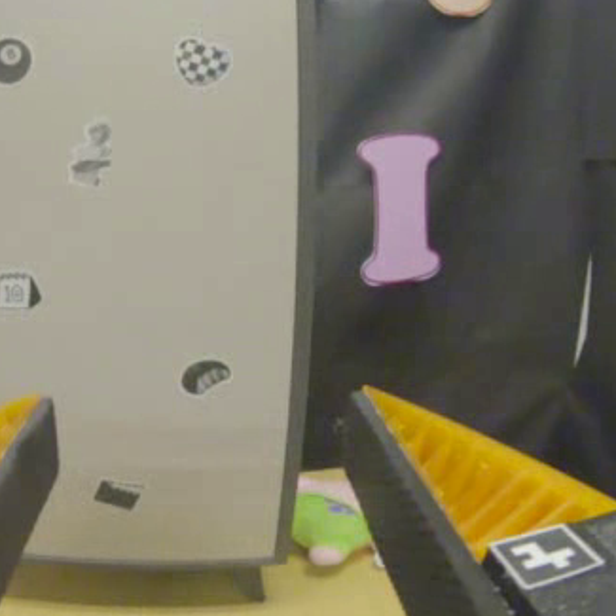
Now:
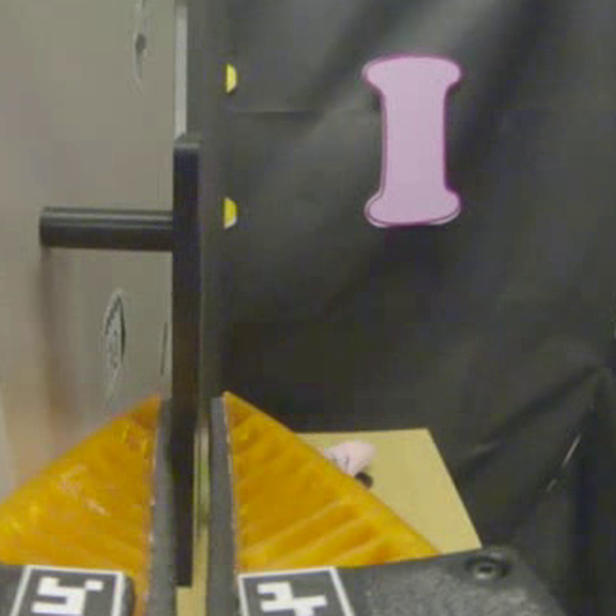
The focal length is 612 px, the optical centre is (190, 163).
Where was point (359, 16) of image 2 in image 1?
[350, 97]
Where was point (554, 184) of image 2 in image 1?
[515, 236]
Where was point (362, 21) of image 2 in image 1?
[353, 102]
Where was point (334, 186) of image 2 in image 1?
[331, 251]
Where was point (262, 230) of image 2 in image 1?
hidden
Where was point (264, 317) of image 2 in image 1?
hidden
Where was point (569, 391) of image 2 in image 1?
[536, 410]
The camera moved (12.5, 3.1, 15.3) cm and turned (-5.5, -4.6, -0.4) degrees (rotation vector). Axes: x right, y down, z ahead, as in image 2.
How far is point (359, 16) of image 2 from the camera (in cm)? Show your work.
In image 1: (350, 97)
Lens distortion: too large to triangulate
Depth ≈ 93.5 cm
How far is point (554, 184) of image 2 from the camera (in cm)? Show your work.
In image 1: (515, 236)
Lens distortion: too large to triangulate
Depth ≈ 91.5 cm
